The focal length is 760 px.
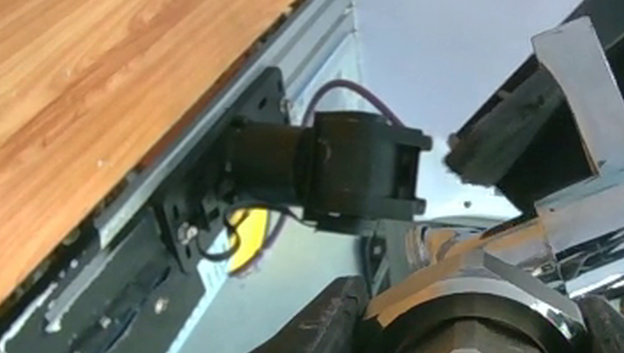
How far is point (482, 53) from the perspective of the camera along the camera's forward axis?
82.2 cm

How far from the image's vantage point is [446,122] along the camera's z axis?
89.3 centimetres

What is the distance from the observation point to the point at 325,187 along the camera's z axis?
1.772ft

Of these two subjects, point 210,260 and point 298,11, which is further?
point 298,11

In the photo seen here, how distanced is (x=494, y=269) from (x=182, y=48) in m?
0.451

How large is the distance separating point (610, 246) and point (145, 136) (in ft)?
1.286

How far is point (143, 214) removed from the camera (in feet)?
1.702

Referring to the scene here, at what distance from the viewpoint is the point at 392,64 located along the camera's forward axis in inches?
34.34

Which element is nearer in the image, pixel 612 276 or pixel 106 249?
pixel 612 276

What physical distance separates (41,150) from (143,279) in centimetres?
12.6

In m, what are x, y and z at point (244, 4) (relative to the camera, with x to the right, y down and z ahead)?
(-0.049, -0.133, 0.621)

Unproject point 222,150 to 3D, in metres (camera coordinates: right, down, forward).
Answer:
(-0.062, -0.018, 0.591)

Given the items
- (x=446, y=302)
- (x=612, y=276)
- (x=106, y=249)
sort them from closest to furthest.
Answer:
(x=446, y=302)
(x=612, y=276)
(x=106, y=249)

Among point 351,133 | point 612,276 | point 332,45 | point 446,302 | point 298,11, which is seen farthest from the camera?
point 332,45

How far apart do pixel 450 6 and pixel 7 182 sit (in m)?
0.524

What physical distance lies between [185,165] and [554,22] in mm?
429

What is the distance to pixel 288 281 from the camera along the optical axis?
0.759m

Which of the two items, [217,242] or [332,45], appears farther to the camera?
[332,45]

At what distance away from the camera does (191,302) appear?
0.580 m

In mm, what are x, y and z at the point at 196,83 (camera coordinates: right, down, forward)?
(-78, -65, 568)

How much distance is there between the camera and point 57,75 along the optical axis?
436 mm

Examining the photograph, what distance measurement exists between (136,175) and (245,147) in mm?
99

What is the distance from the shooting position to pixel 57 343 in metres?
0.456
